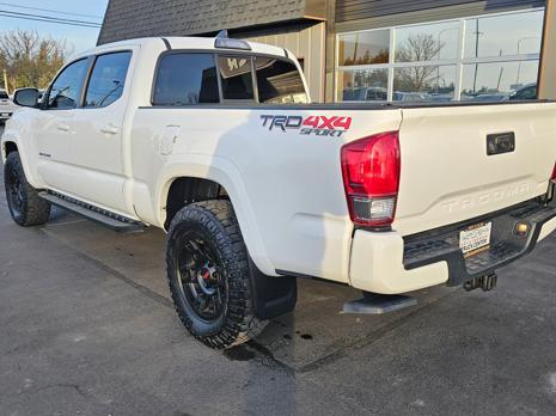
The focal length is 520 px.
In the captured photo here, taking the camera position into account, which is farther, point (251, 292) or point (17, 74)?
point (17, 74)

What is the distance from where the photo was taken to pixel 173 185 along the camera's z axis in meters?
3.81

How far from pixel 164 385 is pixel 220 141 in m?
1.43

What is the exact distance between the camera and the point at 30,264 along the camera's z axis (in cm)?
514

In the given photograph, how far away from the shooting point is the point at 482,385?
295cm

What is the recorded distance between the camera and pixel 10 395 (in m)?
2.87

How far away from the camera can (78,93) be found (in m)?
5.08

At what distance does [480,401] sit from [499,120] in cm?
155

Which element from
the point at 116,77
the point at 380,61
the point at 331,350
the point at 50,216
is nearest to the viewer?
the point at 331,350

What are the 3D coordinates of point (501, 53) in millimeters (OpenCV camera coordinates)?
(3602, -2494, 8324)

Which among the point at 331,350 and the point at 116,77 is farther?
the point at 116,77

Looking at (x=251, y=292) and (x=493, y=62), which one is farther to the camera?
(x=493, y=62)

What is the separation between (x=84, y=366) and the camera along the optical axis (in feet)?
10.4

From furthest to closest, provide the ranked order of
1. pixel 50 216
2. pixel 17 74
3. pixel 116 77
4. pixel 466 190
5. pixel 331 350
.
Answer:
pixel 17 74 > pixel 50 216 > pixel 116 77 > pixel 331 350 > pixel 466 190

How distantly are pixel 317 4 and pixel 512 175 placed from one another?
8.47 meters

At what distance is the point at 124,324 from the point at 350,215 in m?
2.11

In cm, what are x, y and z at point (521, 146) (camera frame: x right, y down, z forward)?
(148, -37, 315)

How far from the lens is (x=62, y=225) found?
672cm

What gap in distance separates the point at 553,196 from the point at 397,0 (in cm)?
722

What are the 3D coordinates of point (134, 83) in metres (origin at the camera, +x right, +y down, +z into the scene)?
(-1.12, -0.98, 4.10)

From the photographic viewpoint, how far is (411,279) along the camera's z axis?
250 centimetres

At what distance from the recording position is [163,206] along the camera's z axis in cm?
380

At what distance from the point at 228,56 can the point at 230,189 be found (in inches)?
77.4
